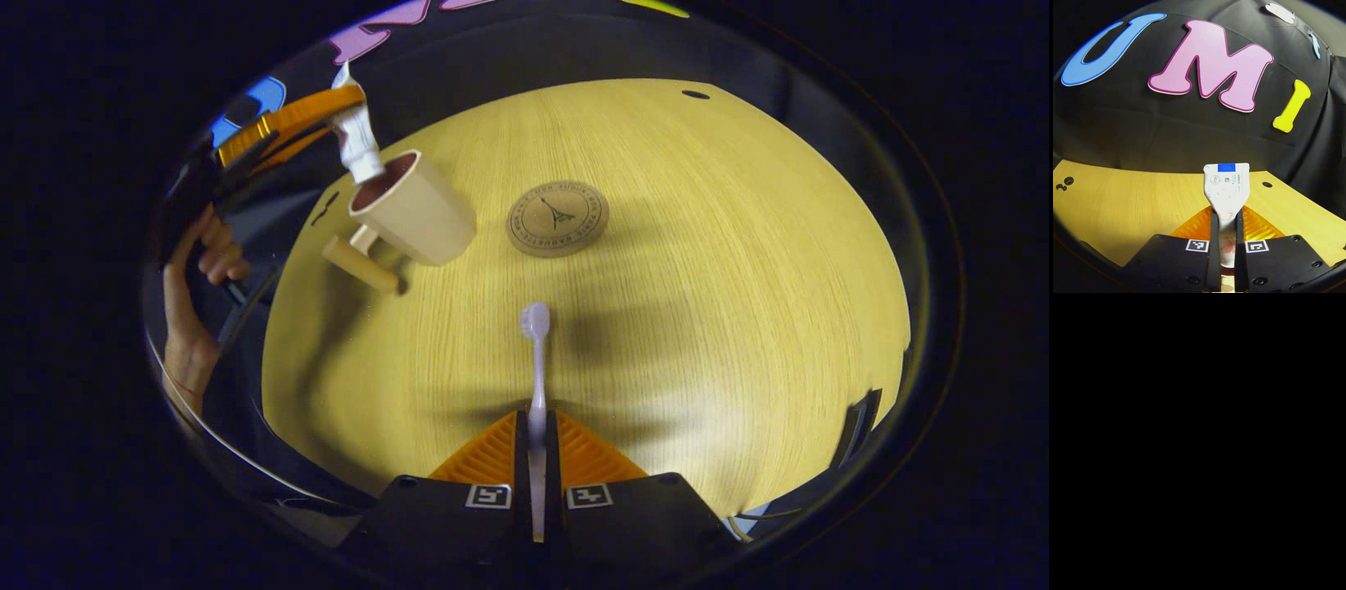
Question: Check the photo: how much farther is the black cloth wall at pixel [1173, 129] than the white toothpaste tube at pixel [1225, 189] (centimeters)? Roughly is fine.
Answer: 28

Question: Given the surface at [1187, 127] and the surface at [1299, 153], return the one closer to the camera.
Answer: surface at [1187, 127]

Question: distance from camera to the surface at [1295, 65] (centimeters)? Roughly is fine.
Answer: 34

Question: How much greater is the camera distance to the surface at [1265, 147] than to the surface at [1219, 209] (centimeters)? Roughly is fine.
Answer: 42

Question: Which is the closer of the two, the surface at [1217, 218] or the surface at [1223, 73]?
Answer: surface at [1217, 218]

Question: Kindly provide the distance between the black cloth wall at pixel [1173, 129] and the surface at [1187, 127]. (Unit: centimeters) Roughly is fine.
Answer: 5

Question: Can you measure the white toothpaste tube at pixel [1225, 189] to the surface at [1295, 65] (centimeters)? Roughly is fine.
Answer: 63

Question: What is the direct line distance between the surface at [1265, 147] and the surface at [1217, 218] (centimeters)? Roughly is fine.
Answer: 52

